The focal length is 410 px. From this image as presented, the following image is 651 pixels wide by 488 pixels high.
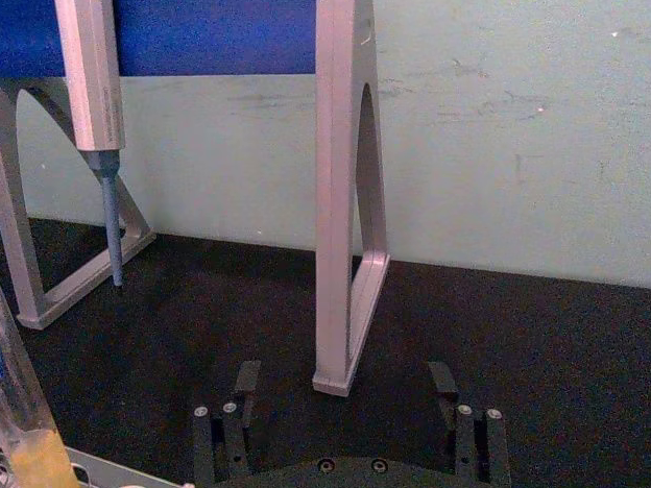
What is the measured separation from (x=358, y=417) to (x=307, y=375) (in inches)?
2.01

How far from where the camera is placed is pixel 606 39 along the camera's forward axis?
0.289 metres

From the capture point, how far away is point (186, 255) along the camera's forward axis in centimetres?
45.6

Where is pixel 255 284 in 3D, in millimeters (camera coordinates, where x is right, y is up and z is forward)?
(-69, -39, 404)

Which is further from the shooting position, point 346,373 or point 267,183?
point 267,183

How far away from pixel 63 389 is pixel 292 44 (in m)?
0.296

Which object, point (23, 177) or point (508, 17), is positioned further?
point (23, 177)

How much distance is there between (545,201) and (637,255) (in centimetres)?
9.5

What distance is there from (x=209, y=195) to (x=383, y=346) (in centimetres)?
26.0

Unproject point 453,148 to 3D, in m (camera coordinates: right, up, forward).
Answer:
(0.110, 0.082, 0.354)

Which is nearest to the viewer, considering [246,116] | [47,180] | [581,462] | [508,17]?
[581,462]

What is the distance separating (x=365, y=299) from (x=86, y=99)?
0.820 ft

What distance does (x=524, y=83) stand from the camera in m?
0.317

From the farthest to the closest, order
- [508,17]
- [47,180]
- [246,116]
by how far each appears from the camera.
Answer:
1. [47,180]
2. [246,116]
3. [508,17]

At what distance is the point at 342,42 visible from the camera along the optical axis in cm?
21.3

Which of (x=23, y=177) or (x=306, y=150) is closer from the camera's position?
(x=306, y=150)

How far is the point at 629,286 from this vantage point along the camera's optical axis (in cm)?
36.9

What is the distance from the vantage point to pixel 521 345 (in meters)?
0.314

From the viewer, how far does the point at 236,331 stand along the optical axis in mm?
350

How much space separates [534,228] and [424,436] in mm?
215

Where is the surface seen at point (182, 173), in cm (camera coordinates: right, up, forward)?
(-15.9, 7.8, 45.5)

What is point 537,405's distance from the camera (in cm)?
26.9

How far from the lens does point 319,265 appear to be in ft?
0.854
